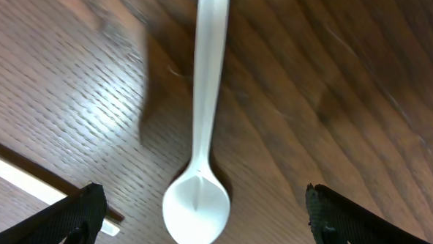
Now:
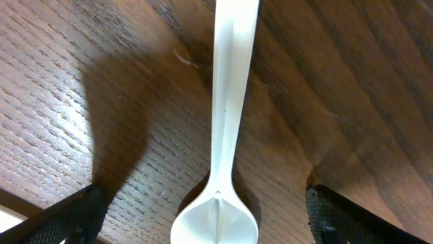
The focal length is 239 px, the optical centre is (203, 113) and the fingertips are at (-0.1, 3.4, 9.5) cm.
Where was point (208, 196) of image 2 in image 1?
[191, 174]
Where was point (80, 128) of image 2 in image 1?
[99, 119]
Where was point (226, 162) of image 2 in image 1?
[204, 146]
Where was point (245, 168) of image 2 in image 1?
[219, 153]
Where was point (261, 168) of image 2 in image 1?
[231, 154]
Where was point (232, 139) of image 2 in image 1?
[208, 128]
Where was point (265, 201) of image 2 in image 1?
[235, 180]
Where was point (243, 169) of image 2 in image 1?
[218, 154]
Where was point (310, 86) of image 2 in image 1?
[264, 93]
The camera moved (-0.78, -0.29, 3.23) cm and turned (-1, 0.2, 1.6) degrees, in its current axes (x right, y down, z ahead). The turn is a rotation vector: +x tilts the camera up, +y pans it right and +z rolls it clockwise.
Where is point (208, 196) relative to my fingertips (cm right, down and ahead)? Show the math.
Same point in image 1: (191, 174)
Lens distortion: small
Corrected for the turn = (191, 174) rotated by (1, -0.2, -1.6) degrees = (192, 170)
Disparity in y = 170 - 196 = -26 px
Pixels from centre = 170 - 113 = 57 px
Depth = (focal length * move down - pixels from centre * move ahead) / disparity = (239 * (-0.29) - 57 * 3.23) / (-26) = (-69.31 - 184.11) / (-26) = -253.42 / (-26) = 9.7 cm
Right of the camera = (x - centre x) * depth / focal length = (208 - 203) * 9.7 / 239 = 0.2 cm
Down from the camera = (y - centre y) * depth / focal length = (196 - 113) * 9.7 / 239 = 3.4 cm
From the fingertips = (right, down, depth) - fingertips = (0.2, 3.4, 9.7) - (-0.1, 3.4, 9.5) = (0.3, 0.0, 0.2) cm
Between the fingers? yes
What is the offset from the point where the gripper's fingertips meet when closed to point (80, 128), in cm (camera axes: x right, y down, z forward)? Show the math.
Same point in image 1: (99, 119)
Lens distortion: small, but the point shifts too little to triangulate reliably
Depth: about 8.4 cm
Right of the camera = (x - centre x) * depth / focal length = (80 - 203) * 8.4 / 239 = -4.3 cm
Down from the camera = (y - centre y) * depth / focal length = (128 - 113) * 8.4 / 239 = 0.5 cm
From the fingertips = (right, down, depth) - fingertips = (-4.3, 0.5, 8.4) - (-0.1, 3.4, 9.5) = (-4.2, -2.9, -1.1) cm
Between the fingers? no
